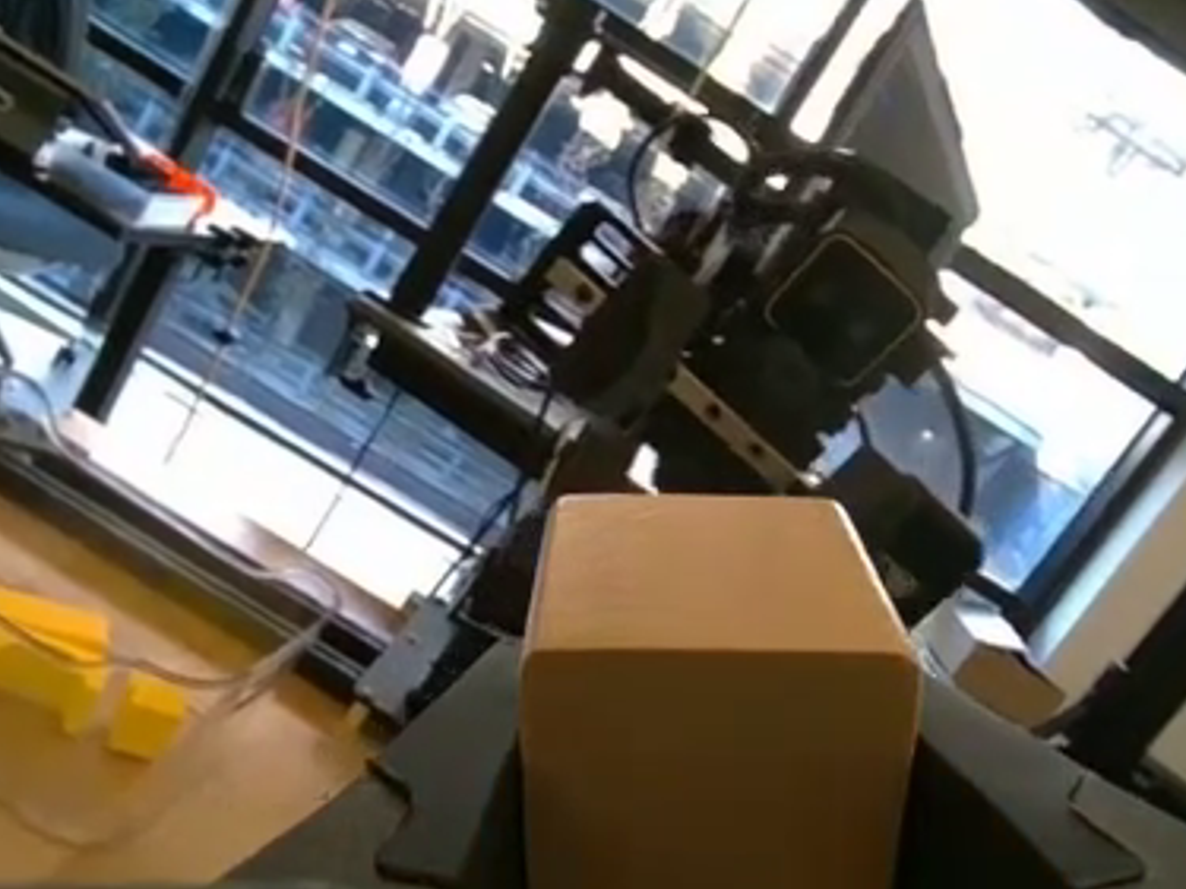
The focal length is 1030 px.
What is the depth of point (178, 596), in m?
0.701
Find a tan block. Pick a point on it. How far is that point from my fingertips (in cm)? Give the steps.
Where the fingertips would meet: at (686, 698), depth ≈ 11.0 cm
Tan block: at (710, 719), depth ≈ 8.0 cm
Forward = object depth - fingertip depth = 8.0 - 11.0 = -3.0 cm
Right of the fingertips ≈ -0.1 cm
Down from the fingertips ≈ -0.3 cm
Distance = √(forward² + right² + down²) = √((-3.0)² + (-0.1)² + (-0.3)²) = 3.0 cm
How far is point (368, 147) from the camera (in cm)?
336.7
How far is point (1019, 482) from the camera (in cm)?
361.3
